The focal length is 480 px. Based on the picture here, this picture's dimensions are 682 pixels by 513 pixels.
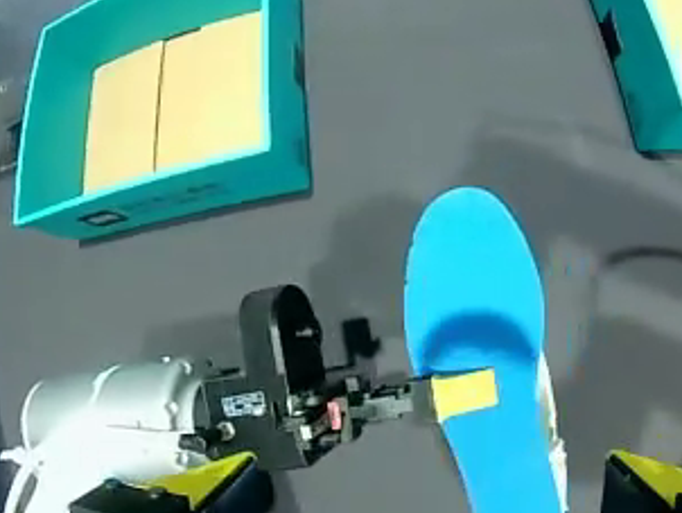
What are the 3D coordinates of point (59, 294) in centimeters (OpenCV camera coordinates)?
(-44.0, 4.9, 64.9)

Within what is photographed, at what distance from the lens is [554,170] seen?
0.507 m

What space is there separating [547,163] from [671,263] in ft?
0.627

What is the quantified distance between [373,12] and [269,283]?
1.241ft

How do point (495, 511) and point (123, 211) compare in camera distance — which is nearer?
point (495, 511)

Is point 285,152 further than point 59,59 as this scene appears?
No

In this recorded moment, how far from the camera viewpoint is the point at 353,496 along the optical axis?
51.6cm

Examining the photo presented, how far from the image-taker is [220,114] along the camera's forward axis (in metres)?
0.604

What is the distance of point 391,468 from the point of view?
51.0 centimetres

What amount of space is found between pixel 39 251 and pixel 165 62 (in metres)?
0.354

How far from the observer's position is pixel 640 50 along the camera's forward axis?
1.359 ft

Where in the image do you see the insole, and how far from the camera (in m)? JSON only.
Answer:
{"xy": [479, 335], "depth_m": 0.280}

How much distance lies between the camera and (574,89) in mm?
512

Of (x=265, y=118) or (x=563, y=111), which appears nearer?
(x=265, y=118)

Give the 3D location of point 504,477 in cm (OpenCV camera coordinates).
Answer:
(9.9, 13.9, 26.5)

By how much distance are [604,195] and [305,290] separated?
365 millimetres

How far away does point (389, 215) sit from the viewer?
1.787ft

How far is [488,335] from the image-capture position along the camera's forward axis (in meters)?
0.279
